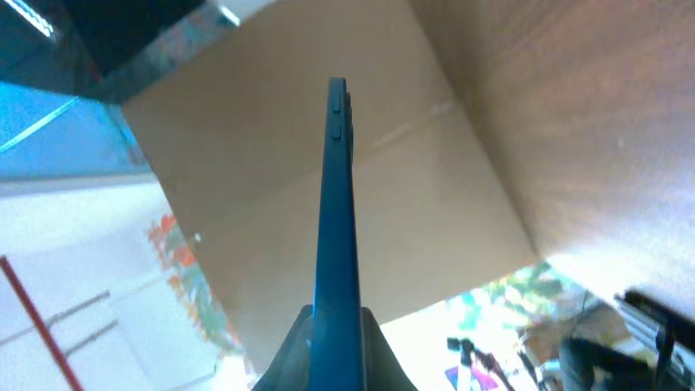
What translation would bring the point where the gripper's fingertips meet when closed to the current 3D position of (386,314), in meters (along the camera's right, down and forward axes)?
(0.100, 0.252, 0.749)

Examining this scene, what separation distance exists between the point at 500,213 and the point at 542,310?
1.943 m

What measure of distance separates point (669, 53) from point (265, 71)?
0.737 meters

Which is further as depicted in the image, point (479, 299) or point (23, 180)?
point (479, 299)

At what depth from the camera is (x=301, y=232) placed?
855 millimetres

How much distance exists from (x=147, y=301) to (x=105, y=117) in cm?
144.3

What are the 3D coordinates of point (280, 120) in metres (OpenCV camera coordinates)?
(-0.149, -0.175, 0.823)

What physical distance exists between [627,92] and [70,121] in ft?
5.177

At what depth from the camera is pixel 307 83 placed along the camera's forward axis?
2.631 ft

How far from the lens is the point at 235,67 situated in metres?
0.825

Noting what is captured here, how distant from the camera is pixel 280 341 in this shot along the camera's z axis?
897 millimetres

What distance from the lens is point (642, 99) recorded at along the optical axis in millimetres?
256

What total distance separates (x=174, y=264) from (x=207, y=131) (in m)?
1.882

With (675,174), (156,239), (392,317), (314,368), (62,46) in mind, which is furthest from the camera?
(156,239)

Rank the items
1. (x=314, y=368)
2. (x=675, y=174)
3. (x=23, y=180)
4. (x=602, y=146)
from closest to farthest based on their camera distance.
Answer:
(x=314, y=368) < (x=675, y=174) < (x=602, y=146) < (x=23, y=180)

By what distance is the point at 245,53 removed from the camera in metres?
0.816

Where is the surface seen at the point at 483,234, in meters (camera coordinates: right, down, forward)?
(0.310, 0.087, 0.783)

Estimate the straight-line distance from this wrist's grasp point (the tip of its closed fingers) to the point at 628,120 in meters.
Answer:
0.310

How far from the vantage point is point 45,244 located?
1.750 meters

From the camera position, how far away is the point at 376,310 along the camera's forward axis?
846mm

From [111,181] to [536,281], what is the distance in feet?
7.966

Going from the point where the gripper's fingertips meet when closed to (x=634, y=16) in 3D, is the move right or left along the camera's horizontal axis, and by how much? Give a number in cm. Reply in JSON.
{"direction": "right", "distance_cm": 18.9}

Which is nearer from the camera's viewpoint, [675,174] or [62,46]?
[675,174]

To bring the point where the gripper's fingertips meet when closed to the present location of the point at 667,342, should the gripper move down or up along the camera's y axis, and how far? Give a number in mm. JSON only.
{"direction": "down", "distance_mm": 106}

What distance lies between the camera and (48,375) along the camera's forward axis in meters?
1.789

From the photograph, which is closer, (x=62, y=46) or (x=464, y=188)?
(x=464, y=188)

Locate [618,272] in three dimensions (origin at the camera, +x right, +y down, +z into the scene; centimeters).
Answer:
(33.6, 9.5, 42.8)
